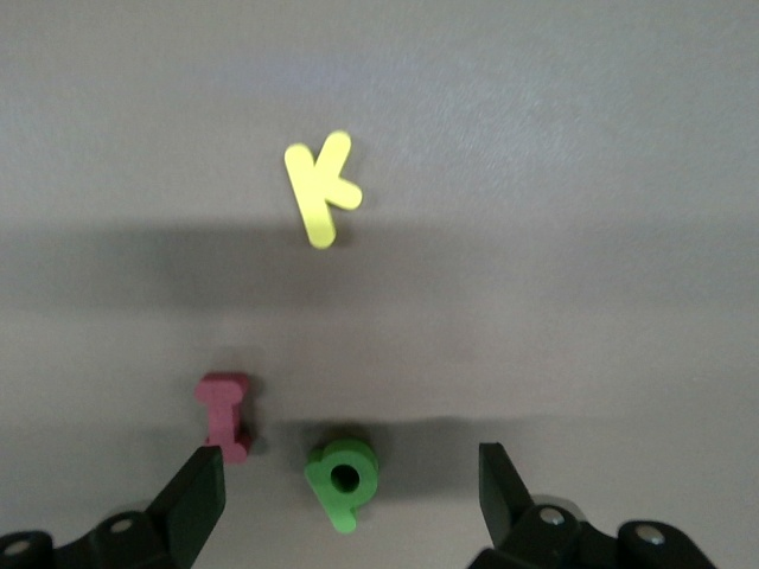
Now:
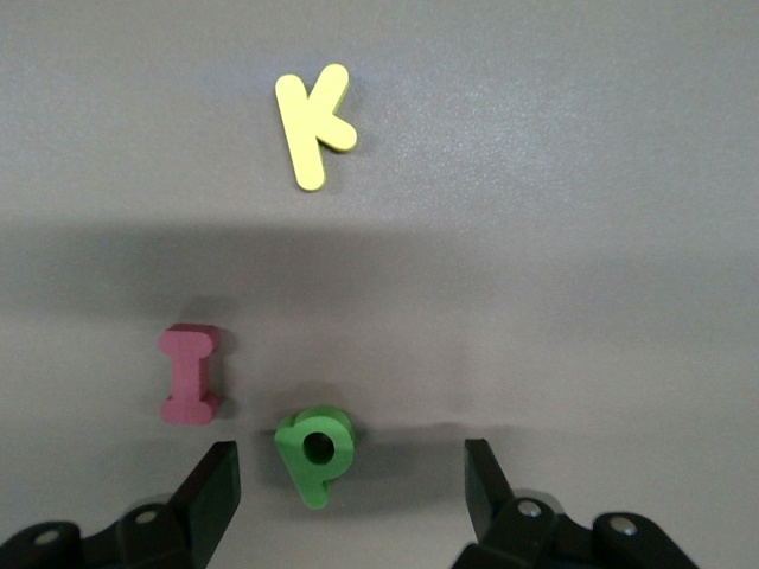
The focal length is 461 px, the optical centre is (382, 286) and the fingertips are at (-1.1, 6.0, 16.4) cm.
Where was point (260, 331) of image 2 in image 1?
[285, 372]
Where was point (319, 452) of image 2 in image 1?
[345, 481]
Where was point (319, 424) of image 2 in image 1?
[344, 457]
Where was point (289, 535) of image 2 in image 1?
[322, 555]
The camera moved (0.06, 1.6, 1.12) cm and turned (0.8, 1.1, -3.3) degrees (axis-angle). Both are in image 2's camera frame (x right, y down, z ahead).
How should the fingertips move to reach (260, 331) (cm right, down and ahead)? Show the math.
In image 1: (285, 372)
Lens distortion: small
With the camera's turn undone = (285, 372) rotated by (-0.8, -1.1, 3.3) degrees = (270, 373)
Parallax in y = 373 - 331 = 42 px
Pixels from centre = 373 - 286 = 87 px
Depth = (focal length * move down - pixels from centre * move ahead) / parallax = (461 * 1.6 - 87 * 1.12) / 42 = (737.6 - 97.44) / 42 = 640.16 / 42 = 15.2 cm
Right of the camera = (x - centre x) * depth / focal length = (260 - 382) * 15.2 / 461 = -4.0 cm
Down from the camera = (y - centre y) * depth / focal length = (331 - 286) * 15.2 / 461 = 1.5 cm
From the fingertips = (right, down, depth) - fingertips = (-4.0, 1.5, 15.2) - (-1.1, 6.0, 16.4) = (-2.9, -4.5, -1.2) cm
Is that point where the fingertips would close? no
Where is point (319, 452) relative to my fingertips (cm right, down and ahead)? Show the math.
In image 1: (345, 481)
Lens distortion: small
With the camera's turn undone = (345, 481) rotated by (-0.8, -1.1, 3.3) degrees = (324, 486)
Parallax in y = 486 - 452 = 34 px
Pixels from centre = 486 - 286 = 200 px
Depth = (focal length * move down - pixels from centre * move ahead) / parallax = (461 * 1.6 - 200 * 1.12) / 34 = (737.6 - 224) / 34 = 513.6 / 34 = 15.1 cm
Right of the camera = (x - centre x) * depth / focal length = (319 - 382) * 15.1 / 461 = -2.1 cm
Down from the camera = (y - centre y) * depth / focal length = (452 - 286) * 15.1 / 461 = 5.4 cm
From the fingertips = (right, down, depth) - fingertips = (-2.1, 5.4, 15.1) - (-1.1, 6.0, 16.4) = (-1.0, -0.6, -1.3) cm
Is that point where the fingertips would close? yes
